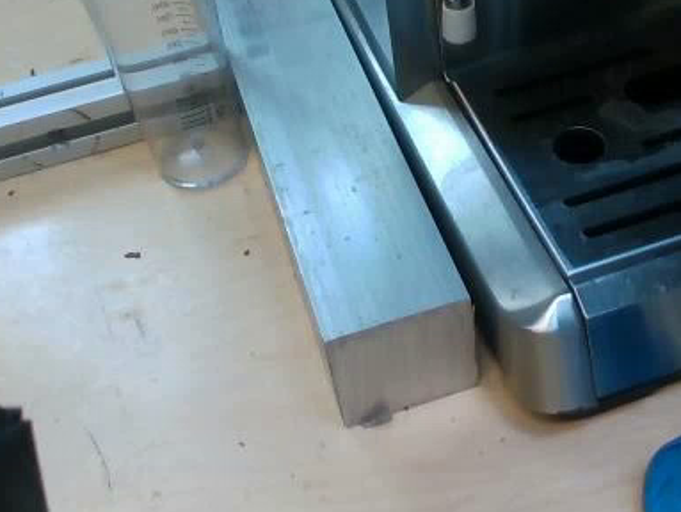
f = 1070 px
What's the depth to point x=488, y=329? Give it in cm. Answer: Point x=488, y=329 sits about 37.1 centimetres away.
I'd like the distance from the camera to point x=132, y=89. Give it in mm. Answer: That's 441 millimetres.
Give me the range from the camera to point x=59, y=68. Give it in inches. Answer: Point x=59, y=68 sits about 21.7 inches away.
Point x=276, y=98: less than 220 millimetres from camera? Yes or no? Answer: No
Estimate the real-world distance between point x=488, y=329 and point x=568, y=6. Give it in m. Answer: Estimated: 0.136 metres.
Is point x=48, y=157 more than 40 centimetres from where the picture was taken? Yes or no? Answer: Yes
